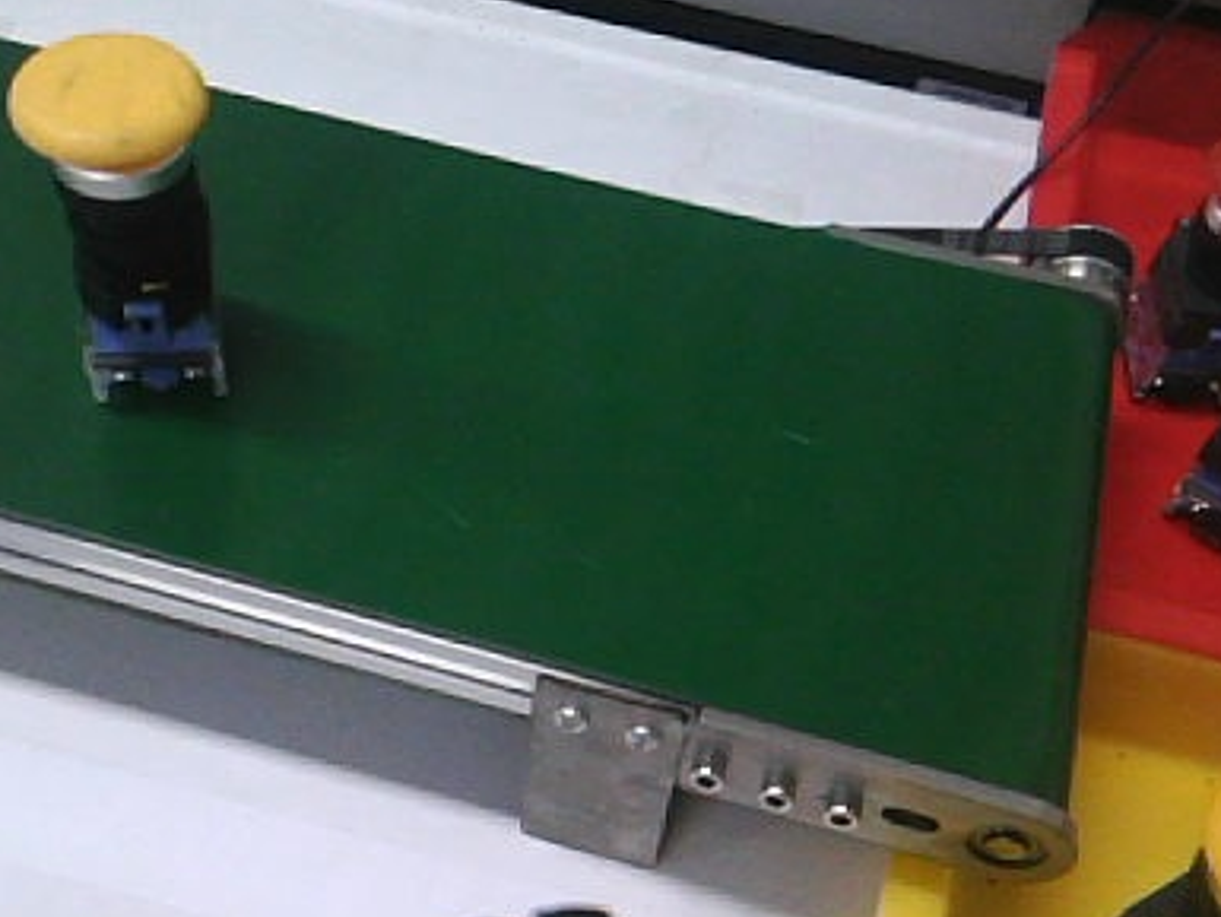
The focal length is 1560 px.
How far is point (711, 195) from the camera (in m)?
0.515
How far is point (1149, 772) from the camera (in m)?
0.396
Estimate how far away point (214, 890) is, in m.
0.368
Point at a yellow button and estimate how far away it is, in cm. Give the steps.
Location: (118, 103)
Endpoints: (11, 104), (207, 104)
Size in the image = 207 - 11 = 196 px
Real size ≈ 3.7 cm
Depth = focal length × real size / size in the image = 1560 × 3.7 / 196 = 29.4 cm
